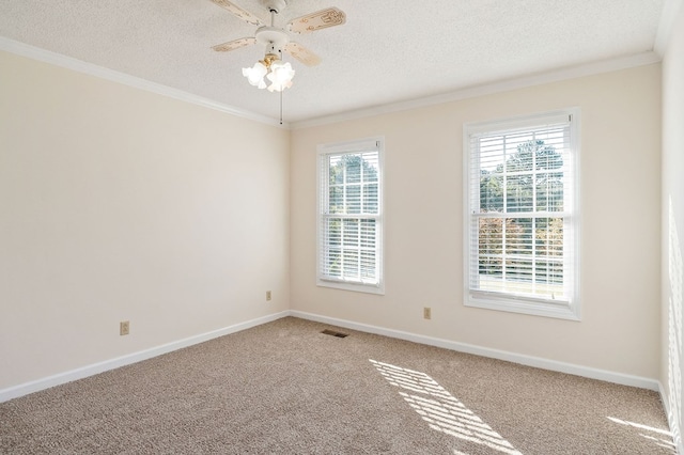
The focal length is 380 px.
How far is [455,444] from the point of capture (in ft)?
7.13

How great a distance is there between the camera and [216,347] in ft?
12.5

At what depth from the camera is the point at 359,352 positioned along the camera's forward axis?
3688mm

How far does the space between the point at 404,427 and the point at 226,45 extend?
256 centimetres

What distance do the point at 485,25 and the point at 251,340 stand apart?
3505mm

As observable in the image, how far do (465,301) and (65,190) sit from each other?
11.8 feet

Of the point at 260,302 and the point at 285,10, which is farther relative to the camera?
the point at 260,302

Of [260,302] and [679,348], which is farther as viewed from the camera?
[260,302]

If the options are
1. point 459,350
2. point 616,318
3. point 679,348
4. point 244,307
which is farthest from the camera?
point 244,307

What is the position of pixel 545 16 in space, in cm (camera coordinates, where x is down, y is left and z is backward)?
(-130, -126, -236)

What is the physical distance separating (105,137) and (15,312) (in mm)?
1500

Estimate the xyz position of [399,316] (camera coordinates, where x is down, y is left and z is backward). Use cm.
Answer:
(97, -62, -415)

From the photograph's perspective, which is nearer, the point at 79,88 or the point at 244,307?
the point at 79,88

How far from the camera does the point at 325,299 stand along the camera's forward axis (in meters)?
4.76

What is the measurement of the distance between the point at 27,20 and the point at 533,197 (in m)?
3.91

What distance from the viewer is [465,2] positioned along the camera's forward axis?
2203 mm

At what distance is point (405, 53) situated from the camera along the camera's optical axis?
2875mm

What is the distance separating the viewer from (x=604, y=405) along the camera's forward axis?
2629 mm

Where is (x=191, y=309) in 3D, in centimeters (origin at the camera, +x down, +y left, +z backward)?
(84, 154, -392)

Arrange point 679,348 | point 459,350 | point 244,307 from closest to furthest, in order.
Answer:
point 679,348 < point 459,350 < point 244,307

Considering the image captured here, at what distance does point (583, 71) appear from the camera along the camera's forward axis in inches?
122

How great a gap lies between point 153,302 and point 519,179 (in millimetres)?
3545

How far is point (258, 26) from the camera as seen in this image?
2404 millimetres
